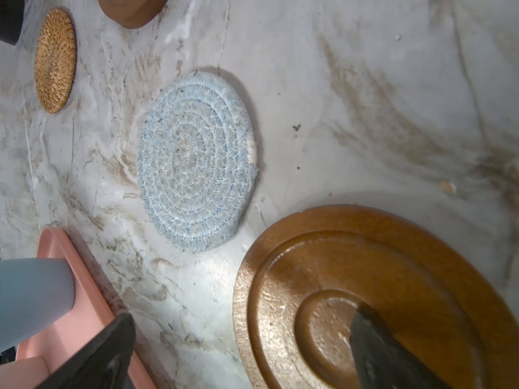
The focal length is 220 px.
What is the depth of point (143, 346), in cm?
18.5
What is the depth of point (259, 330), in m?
0.12
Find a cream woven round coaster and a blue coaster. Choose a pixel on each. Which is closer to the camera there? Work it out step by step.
Cream woven round coaster: pixel (56, 42), depth ~ 25.1 cm
Blue coaster: pixel (198, 146), depth ~ 14.0 cm
Comparison: 14.0 < 25.1
Closer to the camera: blue coaster
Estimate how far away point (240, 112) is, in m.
0.12
